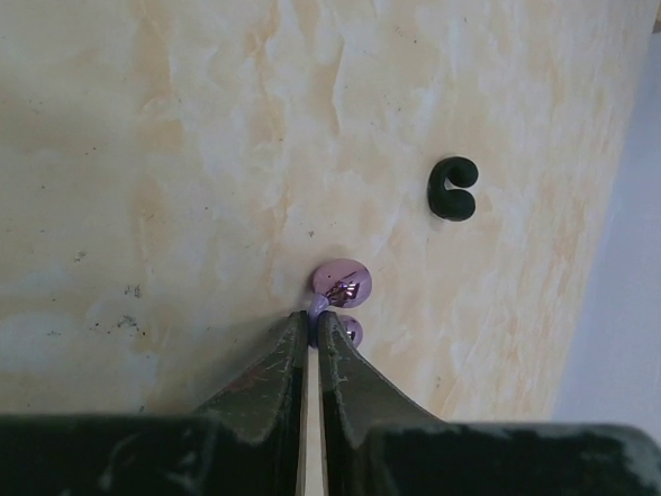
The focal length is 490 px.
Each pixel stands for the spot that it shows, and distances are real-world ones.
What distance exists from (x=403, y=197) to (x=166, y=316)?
10.3 cm

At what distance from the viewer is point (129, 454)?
0.032m

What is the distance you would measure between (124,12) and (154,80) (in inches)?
0.54

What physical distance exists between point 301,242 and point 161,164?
0.052 m

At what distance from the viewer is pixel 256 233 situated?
134mm

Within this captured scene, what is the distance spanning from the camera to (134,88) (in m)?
0.101

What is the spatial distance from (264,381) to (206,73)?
0.071m

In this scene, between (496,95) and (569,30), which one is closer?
(496,95)

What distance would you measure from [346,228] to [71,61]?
0.095 m

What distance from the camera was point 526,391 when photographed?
36.7 cm

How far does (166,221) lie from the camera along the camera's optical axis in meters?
0.112

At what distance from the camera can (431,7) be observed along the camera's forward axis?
0.177 metres

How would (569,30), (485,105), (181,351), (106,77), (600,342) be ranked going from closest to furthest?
(106,77) < (181,351) < (485,105) < (569,30) < (600,342)

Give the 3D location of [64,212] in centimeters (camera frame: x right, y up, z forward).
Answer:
(-5.2, 0.7, 9.5)

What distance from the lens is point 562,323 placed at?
41.1cm

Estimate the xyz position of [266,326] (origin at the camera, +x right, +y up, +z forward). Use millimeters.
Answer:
(-19, -23, 143)

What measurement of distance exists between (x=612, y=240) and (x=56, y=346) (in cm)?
50.9

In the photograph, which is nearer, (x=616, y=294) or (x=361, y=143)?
(x=361, y=143)

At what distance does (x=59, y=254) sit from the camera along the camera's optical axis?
9.5cm

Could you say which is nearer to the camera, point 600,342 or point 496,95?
point 496,95

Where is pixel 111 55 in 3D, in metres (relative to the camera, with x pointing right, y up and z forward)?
(-0.044, 0.038, 0.096)

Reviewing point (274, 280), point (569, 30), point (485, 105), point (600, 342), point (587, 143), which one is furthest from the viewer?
point (600, 342)

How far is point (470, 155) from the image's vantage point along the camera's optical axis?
0.731ft
